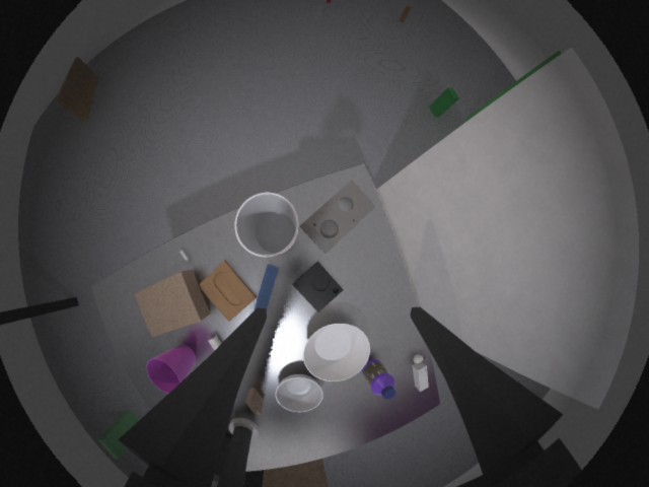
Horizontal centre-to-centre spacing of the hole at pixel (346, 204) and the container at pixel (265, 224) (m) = 0.173 m
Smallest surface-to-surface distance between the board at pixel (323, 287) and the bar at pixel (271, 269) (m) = 0.039 m
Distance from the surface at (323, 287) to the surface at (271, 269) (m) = 0.124 m
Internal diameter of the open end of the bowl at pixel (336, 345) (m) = 0.145 m
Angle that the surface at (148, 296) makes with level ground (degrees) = 0 degrees
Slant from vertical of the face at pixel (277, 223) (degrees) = 90 degrees
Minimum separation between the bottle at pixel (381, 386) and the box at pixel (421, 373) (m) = 0.096 m
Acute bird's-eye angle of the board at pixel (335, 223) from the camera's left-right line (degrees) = 43 degrees
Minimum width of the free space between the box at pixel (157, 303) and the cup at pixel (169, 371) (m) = 0.043 m
